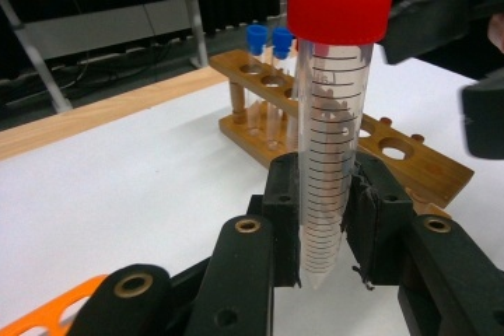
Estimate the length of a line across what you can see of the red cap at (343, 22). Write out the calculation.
Physical size ≈ 1.9 cm
Edge pixels: (287, 22), (387, 22)
Size in the image = 387 - 287 = 100 px
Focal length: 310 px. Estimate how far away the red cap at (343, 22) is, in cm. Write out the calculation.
Distance from the camera = focal length * physical size / size in the image = 310 * 1.9 / 100 = 5.9 cm
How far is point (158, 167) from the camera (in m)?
0.298
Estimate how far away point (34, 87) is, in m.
1.615
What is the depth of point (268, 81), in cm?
26.5
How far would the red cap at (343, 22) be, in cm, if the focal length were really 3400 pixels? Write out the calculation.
Distance from the camera = focal length * physical size / size in the image = 3400 * 1.9 / 100 = 64.6 cm
